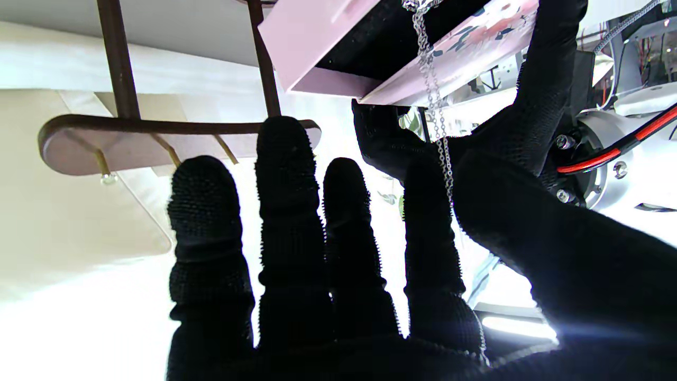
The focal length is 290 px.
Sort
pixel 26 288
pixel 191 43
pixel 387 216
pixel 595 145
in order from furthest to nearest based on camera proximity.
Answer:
1. pixel 387 216
2. pixel 191 43
3. pixel 26 288
4. pixel 595 145

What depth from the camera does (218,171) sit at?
0.257ft

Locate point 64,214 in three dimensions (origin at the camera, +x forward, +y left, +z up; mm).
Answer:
(306, 301, -28)

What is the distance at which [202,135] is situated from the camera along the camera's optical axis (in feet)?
0.844

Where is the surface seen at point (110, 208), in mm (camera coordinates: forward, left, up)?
(333, 273, -23)

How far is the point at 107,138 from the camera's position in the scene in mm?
207

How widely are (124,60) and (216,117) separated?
291 mm

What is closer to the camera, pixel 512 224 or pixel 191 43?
pixel 512 224

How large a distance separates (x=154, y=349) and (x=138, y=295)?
72 mm

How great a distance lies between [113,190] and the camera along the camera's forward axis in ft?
1.110

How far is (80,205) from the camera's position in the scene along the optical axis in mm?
317

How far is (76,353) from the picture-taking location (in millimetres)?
294

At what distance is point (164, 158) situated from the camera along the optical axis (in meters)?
0.249

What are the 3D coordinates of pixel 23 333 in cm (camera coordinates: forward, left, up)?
(27.0, 30.9, -13.9)

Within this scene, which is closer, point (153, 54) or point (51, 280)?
point (51, 280)

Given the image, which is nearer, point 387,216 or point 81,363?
point 81,363

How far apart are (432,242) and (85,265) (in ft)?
1.225

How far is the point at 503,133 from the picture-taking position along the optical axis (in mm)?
160

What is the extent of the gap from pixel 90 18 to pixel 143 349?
0.382 metres

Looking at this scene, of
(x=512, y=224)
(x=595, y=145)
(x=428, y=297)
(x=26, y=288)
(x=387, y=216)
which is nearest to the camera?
(x=512, y=224)

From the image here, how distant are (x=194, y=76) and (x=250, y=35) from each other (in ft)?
0.456

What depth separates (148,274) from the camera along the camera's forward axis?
1.143 feet

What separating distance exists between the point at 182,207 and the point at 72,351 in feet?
1.188
